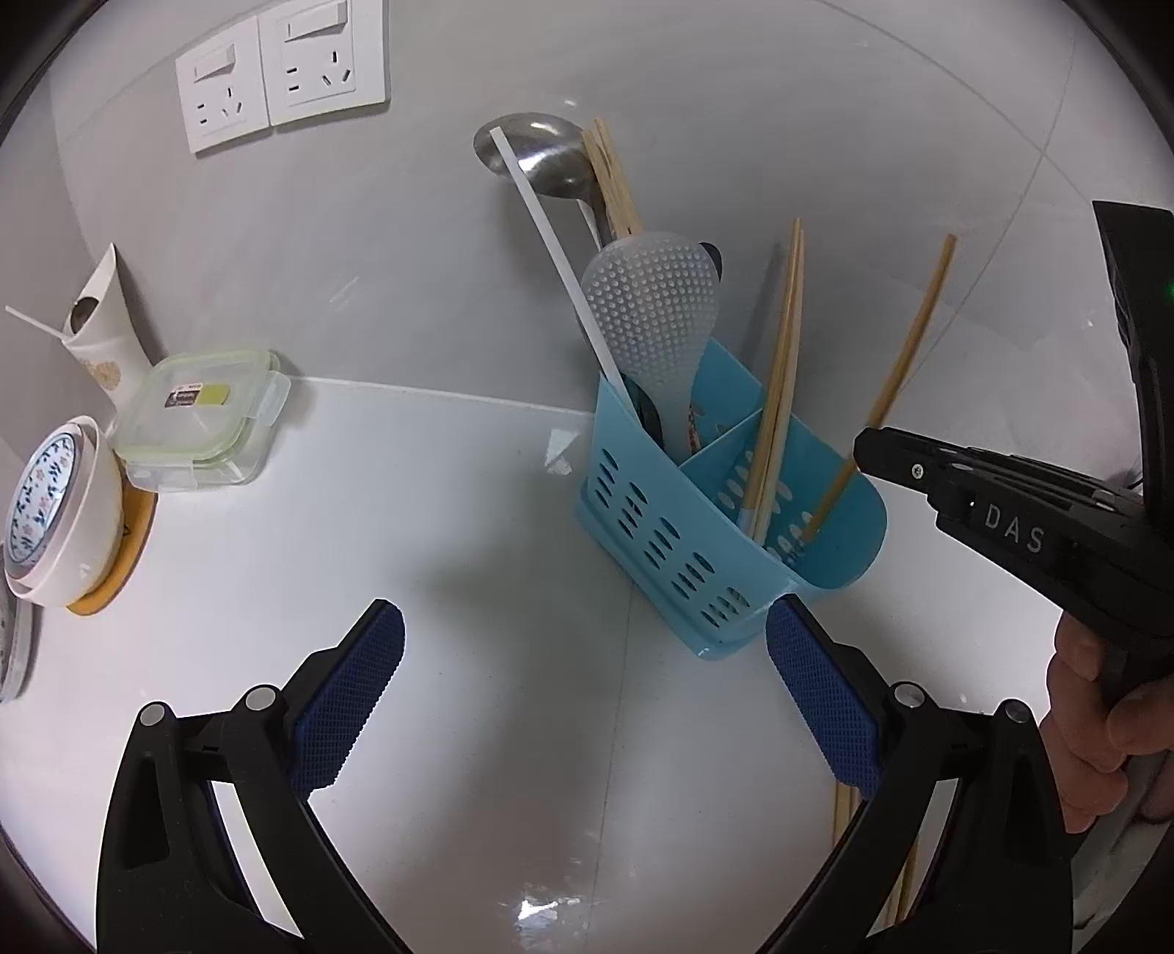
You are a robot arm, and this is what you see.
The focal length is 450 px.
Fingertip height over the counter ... 156 mm
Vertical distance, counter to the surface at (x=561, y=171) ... 223 mm
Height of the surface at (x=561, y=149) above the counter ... 231 mm
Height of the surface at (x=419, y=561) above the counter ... 0 mm
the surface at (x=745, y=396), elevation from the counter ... 118 mm
